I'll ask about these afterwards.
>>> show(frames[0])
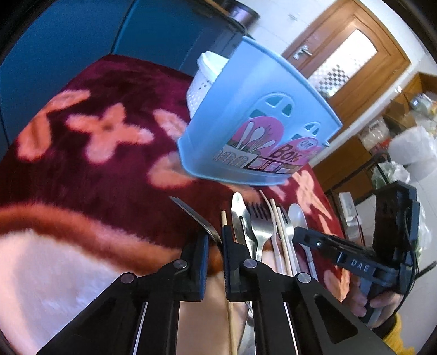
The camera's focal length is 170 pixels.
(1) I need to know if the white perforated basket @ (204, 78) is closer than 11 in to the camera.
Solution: yes
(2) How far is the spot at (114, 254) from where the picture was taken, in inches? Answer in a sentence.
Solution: As far as I can tell, the spot at (114, 254) is 3.5 in from the camera.
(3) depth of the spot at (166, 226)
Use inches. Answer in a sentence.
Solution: The spot at (166, 226) has a depth from the camera of 4.8 in.
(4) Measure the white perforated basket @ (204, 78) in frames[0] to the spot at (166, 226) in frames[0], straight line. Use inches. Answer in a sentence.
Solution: In the real scene, the white perforated basket @ (204, 78) in frames[0] and the spot at (166, 226) in frames[0] are separated by 7.9 in, point to point.
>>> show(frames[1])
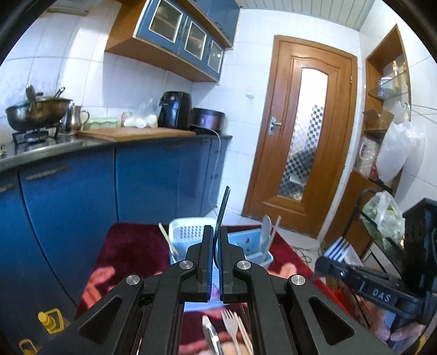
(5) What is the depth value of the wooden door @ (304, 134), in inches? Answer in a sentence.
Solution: From where the picture was taken, the wooden door @ (304, 134) is about 55.2 in away.
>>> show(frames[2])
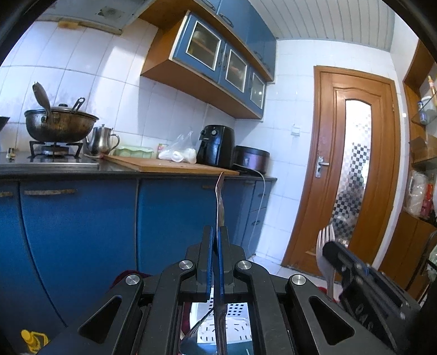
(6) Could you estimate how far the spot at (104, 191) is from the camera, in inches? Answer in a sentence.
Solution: The distance from the camera to the spot at (104, 191) is 15.9 in.
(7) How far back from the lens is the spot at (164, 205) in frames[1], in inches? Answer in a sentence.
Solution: The z-distance from the camera to the spot at (164, 205) in frames[1] is 37.9 in.
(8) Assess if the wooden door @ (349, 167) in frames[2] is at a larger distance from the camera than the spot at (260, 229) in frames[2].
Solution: no
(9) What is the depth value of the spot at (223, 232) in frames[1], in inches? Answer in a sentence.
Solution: The distance between the lens and the spot at (223, 232) in frames[1] is 4.3 in.
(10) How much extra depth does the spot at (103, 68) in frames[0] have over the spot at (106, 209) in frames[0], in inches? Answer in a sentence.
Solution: Relative to the camera, the spot at (103, 68) in frames[0] is deeper than the spot at (106, 209) in frames[0] by 4.1 in.
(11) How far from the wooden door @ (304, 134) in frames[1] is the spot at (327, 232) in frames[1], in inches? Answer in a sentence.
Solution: A string stretched from the spot at (327, 232) in frames[1] to the wooden door @ (304, 134) in frames[1] would measure 37.2 in.
